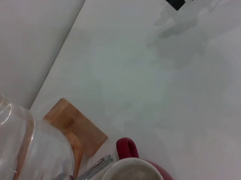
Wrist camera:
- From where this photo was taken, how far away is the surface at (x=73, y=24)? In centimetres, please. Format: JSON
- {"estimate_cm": 54.6}
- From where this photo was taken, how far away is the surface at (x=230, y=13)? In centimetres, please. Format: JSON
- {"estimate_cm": 42.6}
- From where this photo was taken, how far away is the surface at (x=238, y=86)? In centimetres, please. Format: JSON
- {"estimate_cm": 35.9}
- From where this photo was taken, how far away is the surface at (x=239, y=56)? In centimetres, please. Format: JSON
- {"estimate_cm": 38.2}
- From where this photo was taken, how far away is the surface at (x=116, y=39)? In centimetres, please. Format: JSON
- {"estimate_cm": 48.2}
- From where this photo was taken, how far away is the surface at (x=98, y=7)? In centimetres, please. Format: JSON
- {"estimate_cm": 54.8}
